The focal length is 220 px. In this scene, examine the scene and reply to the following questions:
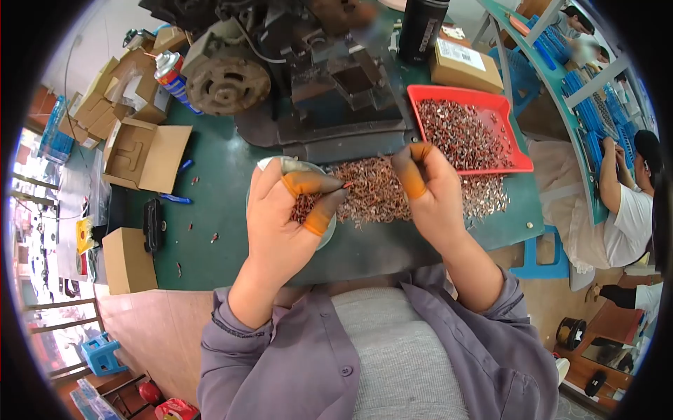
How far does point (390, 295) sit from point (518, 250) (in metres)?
1.216

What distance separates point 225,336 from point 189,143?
1.285ft

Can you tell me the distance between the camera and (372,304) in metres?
0.288

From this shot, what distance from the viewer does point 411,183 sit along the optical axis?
0.199 metres

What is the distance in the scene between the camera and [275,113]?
1.037 feet

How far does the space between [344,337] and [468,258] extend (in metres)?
0.168

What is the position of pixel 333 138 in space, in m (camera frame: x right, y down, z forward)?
(-0.012, -0.126, 0.306)

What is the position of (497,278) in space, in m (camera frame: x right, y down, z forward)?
(0.213, 0.077, 0.230)

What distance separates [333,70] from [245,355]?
15.17 inches

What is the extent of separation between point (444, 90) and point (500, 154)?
165 millimetres

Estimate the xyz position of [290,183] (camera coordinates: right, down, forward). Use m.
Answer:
(-0.041, -0.031, 0.166)

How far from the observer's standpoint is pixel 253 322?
230mm

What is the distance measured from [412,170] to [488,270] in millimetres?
166

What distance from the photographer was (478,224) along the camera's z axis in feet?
1.036

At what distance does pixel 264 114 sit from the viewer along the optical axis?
0.322 m

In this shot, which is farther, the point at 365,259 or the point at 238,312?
the point at 365,259

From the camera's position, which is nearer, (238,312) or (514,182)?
(238,312)

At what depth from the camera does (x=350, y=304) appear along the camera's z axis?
298 mm

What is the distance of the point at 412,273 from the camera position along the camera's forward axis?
395mm

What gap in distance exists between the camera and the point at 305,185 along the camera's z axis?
17.1 centimetres

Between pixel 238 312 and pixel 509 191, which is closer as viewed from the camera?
pixel 238 312
